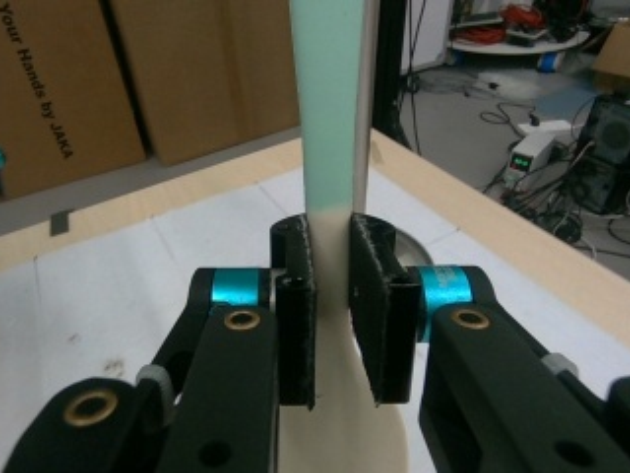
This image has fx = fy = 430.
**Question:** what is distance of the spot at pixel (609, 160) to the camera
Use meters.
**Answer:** ~1.410 meters

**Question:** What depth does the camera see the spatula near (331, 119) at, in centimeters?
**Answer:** ~8.6 centimeters

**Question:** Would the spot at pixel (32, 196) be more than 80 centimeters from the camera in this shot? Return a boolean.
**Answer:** true

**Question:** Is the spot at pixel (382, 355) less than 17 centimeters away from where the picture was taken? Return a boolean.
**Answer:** true

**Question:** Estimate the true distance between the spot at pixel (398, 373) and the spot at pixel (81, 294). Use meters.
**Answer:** ~0.374 meters

